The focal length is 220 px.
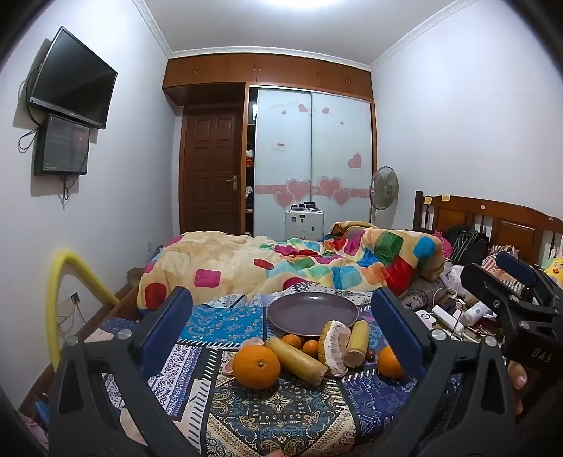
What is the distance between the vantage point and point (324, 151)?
2.284 m

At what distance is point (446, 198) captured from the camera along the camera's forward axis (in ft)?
4.263

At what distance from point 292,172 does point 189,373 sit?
7.240ft

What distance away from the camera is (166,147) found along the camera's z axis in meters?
2.352

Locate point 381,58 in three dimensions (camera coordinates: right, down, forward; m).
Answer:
(1.203, -2.036, 1.806)

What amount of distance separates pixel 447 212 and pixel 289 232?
139.9cm

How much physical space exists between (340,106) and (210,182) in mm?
1918

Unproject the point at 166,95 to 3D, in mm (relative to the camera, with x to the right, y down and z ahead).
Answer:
(-1444, -1644, 2058)

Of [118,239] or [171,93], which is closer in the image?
[118,239]

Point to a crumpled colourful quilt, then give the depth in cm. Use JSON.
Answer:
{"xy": [282, 264], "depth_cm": 80.3}

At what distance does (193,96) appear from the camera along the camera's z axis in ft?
7.312

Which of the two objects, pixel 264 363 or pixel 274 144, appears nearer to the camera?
pixel 264 363

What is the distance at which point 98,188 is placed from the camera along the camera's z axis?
1070mm

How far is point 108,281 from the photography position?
1160mm

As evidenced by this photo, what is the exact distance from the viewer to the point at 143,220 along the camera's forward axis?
1834 mm

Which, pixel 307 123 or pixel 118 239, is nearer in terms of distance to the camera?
pixel 118 239

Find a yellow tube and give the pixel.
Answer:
(53, 298)

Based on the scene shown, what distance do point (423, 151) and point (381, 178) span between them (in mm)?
500

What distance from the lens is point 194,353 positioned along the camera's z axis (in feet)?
1.010

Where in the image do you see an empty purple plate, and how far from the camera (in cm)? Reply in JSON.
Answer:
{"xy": [311, 313], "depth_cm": 46.0}
